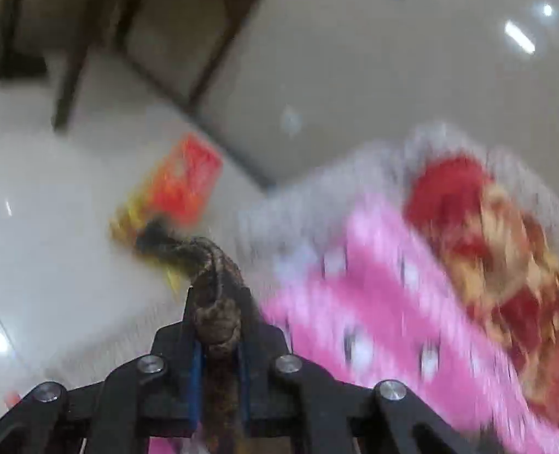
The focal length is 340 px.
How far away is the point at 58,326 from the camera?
2.010 feet

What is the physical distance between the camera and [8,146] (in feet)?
2.571

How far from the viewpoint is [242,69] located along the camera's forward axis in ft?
4.687

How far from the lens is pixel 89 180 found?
3.056ft

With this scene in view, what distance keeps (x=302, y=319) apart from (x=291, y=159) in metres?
1.224

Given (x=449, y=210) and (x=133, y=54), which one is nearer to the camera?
(x=449, y=210)

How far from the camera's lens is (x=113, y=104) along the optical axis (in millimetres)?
1259

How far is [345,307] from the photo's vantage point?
37.8 centimetres

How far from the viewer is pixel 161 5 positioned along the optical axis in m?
1.443

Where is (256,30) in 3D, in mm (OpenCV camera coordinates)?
(-74, -881, 1331)

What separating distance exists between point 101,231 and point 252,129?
2.986 feet

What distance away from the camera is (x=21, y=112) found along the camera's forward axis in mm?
890

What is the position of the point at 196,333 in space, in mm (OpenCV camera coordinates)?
(-24, 32, 93)

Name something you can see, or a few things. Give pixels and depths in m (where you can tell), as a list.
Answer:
- dark wooden table (125, 1): 1.494 m
- red packet (180, 182)

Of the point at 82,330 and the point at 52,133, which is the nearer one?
the point at 82,330

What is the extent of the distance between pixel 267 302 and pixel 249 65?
53.10 inches

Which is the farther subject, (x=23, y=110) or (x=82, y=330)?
(x=23, y=110)

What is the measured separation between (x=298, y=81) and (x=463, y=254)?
3.355 feet
